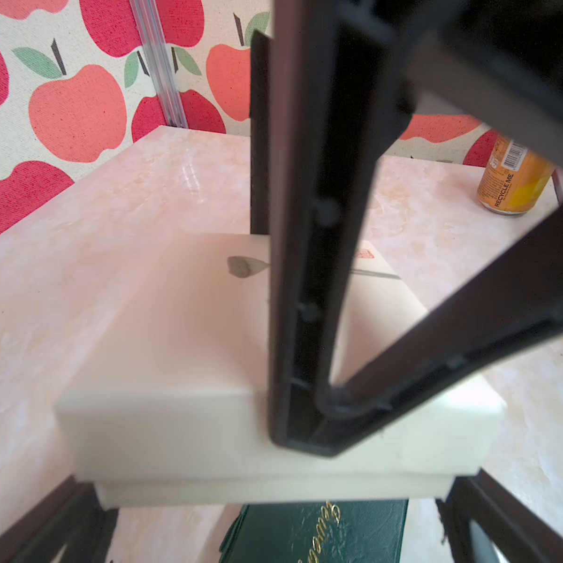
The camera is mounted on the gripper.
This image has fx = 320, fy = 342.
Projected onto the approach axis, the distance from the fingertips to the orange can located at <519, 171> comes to 0.302 m.
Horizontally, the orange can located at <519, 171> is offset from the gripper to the right.
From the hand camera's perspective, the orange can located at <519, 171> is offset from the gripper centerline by 0.025 m up.
